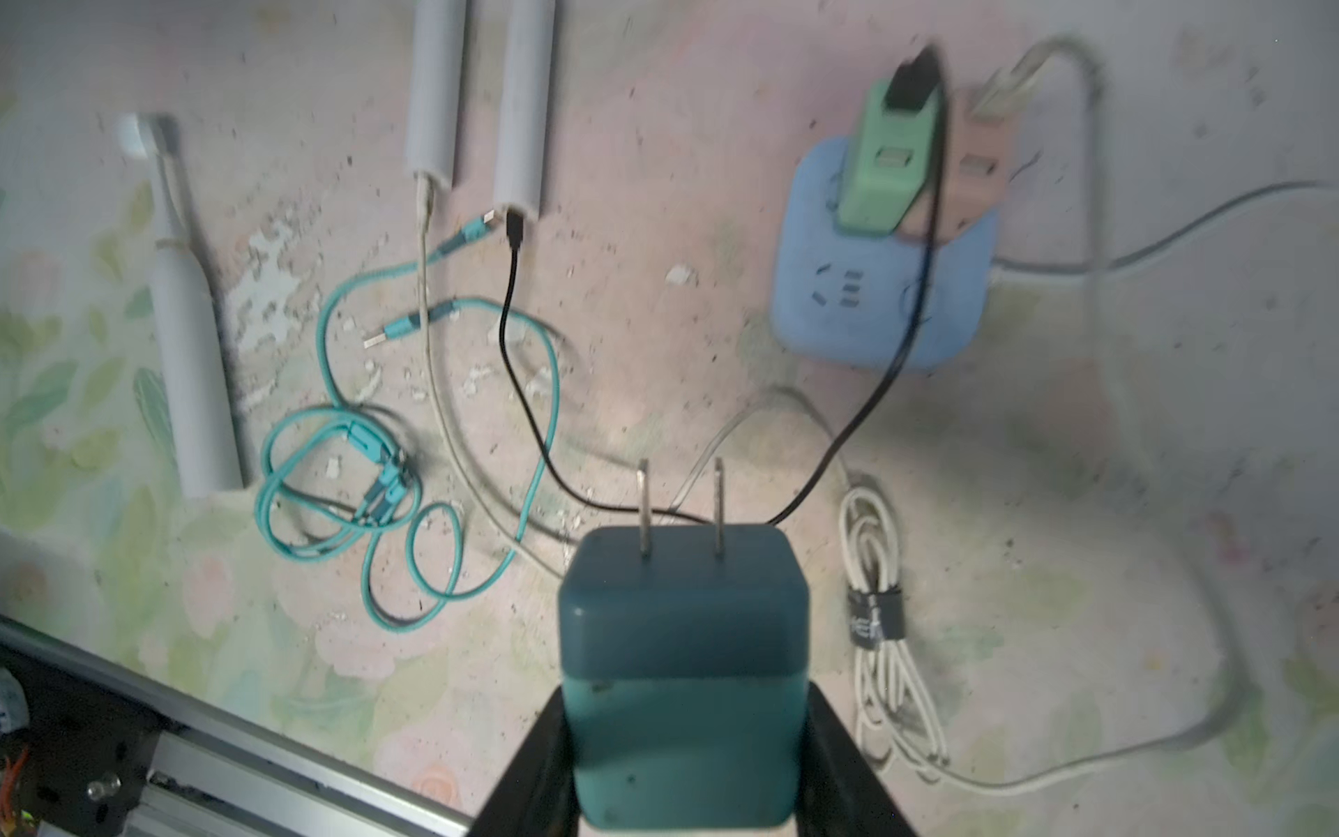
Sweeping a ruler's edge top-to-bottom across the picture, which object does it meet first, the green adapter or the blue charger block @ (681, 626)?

the green adapter

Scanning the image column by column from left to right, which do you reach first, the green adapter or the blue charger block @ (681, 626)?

the blue charger block

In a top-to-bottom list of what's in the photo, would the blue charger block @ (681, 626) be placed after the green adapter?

yes

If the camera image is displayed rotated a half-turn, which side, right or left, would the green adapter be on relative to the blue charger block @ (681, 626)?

left

